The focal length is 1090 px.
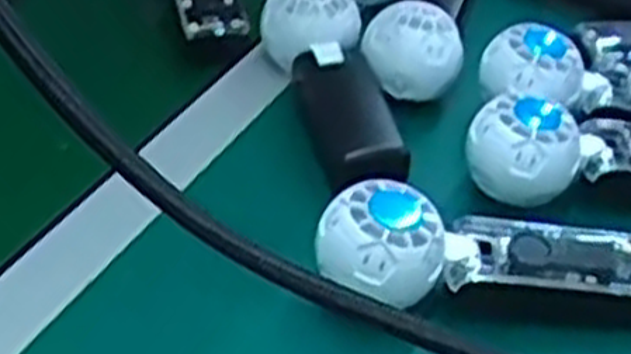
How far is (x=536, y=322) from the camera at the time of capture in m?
0.553

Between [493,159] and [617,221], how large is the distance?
0.102 m

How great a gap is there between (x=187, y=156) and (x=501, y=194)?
0.865ft

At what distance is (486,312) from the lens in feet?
1.807

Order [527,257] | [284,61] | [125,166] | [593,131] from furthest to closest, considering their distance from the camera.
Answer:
[284,61]
[593,131]
[527,257]
[125,166]

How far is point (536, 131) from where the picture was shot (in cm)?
59.7

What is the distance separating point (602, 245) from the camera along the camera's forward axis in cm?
56.5

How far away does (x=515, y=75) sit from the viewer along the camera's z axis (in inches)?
25.90

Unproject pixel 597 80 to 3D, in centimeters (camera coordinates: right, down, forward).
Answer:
(17.7, -6.0, 67.4)

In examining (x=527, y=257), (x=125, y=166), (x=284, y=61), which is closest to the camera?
(x=125, y=166)

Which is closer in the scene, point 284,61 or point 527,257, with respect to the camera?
point 527,257

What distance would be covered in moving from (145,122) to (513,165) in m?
0.268

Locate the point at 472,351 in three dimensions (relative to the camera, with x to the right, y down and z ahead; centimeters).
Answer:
(3.2, 3.5, 21.8)

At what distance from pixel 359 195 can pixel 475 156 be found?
0.343 feet

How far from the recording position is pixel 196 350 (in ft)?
1.835

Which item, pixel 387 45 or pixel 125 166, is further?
pixel 387 45

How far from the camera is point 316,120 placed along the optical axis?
0.659 m

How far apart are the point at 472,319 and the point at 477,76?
0.602 ft

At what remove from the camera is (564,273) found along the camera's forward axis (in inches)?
21.41

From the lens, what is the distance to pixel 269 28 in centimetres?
70.4

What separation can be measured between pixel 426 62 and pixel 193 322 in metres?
0.226

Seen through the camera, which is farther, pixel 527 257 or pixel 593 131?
pixel 593 131

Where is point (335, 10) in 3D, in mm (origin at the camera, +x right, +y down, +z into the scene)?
(13, -107, 692)
